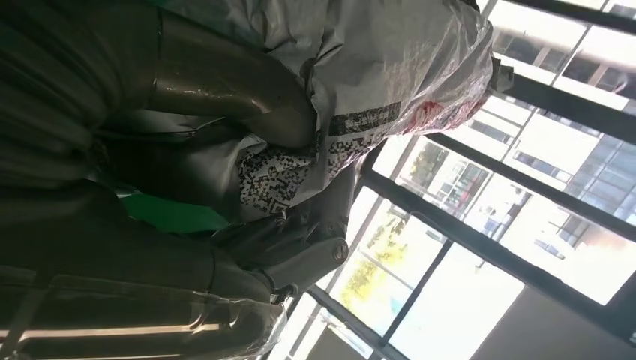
Q: depth from camera for pixel [577, 170]
I need it in m.
A: 2.10 metres
Q: In the actual world, pixel [595, 157] is how far from pixel [577, 170] in m?
A: 0.12 metres
Q: Say whether pixel [601, 124] is located less than 5 metres from the camera that shot this.
A: yes
Q: What distance separates pixel [565, 182] from pixel [601, 124] in m?
A: 0.41 metres
Q: Please report the distance between the lens and pixel [565, 182]. I need it in m.
A: 2.12 metres
Q: Quick one: depth of pixel [595, 157] in m?
A: 2.06 metres
